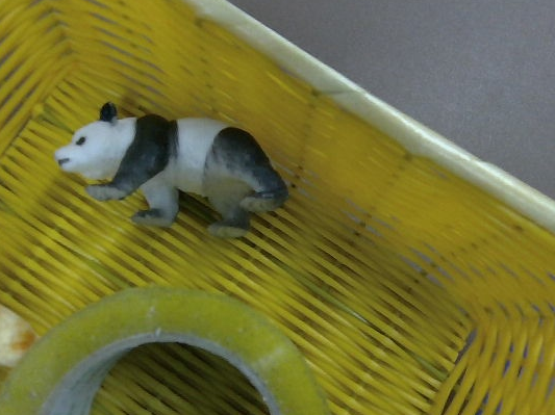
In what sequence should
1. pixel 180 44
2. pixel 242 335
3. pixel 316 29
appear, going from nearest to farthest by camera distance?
pixel 242 335, pixel 180 44, pixel 316 29

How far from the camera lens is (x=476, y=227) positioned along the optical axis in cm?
17.7

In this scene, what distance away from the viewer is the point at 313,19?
9.95 inches

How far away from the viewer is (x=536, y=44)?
26.1 cm

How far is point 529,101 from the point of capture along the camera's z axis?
25.4cm

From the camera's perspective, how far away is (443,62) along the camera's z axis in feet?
0.834

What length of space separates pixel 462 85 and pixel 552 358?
0.141m

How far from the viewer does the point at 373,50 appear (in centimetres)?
25.2

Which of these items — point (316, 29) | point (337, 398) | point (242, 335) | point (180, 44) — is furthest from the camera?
point (316, 29)

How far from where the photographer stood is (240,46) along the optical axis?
0.170m

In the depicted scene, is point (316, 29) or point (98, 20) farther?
point (316, 29)

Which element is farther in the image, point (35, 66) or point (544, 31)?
point (544, 31)

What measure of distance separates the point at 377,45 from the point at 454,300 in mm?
134

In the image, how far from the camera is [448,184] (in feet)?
0.554

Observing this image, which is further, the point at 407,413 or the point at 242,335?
the point at 407,413

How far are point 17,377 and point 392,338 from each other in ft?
0.486

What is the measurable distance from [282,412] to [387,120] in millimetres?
103

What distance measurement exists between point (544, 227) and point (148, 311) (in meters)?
0.136

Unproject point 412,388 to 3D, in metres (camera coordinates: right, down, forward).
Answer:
(0.059, 0.079, 0.209)

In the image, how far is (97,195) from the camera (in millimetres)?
186

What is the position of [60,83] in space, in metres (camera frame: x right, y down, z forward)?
(-0.101, -0.058, 0.225)

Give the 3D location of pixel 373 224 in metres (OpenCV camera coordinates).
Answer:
(0.042, 0.007, 0.209)

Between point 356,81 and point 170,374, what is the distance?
16.7cm
